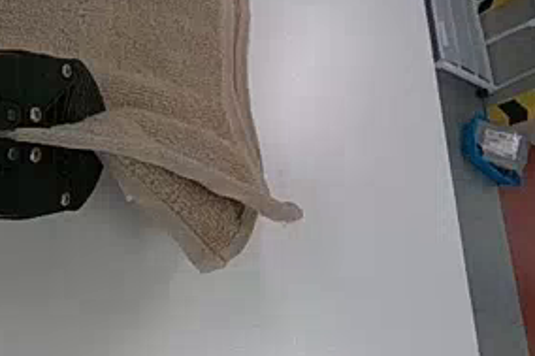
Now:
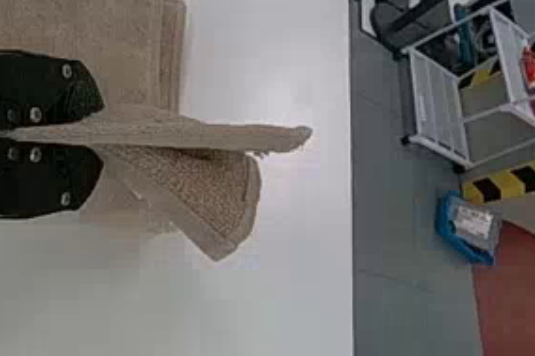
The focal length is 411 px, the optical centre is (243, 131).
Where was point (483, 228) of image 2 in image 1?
[511, 149]
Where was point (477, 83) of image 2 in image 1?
[498, 4]
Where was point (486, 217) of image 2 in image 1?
[514, 138]
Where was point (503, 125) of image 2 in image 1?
[531, 42]
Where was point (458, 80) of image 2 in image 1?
[478, 3]
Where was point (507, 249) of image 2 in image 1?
[533, 171]
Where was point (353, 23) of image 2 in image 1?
out of view
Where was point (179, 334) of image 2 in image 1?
[298, 195]
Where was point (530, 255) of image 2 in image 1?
out of view
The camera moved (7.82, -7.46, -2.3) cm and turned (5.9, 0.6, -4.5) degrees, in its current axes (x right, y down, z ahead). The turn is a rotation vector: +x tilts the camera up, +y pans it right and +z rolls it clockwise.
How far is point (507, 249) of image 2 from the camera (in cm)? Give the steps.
In image 1: (533, 171)
Lens distortion: small
Without the rotation = (533, 171) rotated by (-5.9, -0.6, 4.5) degrees = (526, 237)
Shift in x = 526 - 507 = 19 px
Pixels from centre = 526 - 243 = 283 px
Depth = (focal length * move right - pixels from centre * move ahead) / shift = (411 * 7.82 - 283 * (-2.3)) / 19 = (3214.02 - (-650.9)) / 19 = 3864.92 / 19 = 203.4 cm
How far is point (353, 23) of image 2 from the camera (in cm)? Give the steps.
In image 1: out of view, so can't triangulate
Depth: about 207.1 cm
